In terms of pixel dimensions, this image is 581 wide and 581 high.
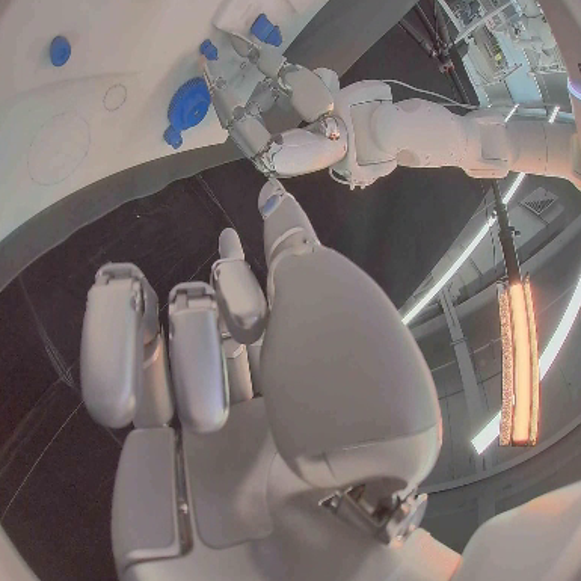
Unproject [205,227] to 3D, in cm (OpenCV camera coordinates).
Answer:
(-38.1, -22.5, 85.2)

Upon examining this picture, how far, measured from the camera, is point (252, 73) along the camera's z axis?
23.8 cm

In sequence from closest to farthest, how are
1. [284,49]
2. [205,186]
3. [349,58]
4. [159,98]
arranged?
[159,98] → [284,49] → [349,58] → [205,186]

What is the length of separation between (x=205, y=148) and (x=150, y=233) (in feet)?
1.678

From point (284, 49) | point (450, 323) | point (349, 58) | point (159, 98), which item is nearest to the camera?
point (159, 98)

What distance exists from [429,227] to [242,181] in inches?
38.86

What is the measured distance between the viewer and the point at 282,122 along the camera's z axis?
21.04 inches

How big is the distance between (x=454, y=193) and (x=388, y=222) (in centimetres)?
41.5

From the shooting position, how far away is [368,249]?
1.016 m

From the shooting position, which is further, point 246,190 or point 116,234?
point 246,190

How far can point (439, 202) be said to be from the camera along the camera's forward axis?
0.860 metres

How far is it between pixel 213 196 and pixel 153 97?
2.660ft

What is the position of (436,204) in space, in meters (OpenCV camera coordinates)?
(0.767, -0.348, 0.865)

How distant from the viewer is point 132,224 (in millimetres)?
611

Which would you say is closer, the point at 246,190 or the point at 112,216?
the point at 112,216

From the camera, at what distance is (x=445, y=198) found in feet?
2.769

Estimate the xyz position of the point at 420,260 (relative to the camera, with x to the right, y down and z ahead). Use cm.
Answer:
(74.4, -12.9, 102.7)

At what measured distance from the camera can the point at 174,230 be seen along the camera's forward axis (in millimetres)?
743

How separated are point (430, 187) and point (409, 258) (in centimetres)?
33.5

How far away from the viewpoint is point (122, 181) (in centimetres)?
20.2

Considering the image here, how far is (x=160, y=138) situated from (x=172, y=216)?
63.6 centimetres

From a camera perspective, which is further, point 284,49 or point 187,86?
point 284,49

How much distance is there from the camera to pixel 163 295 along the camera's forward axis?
0.678m
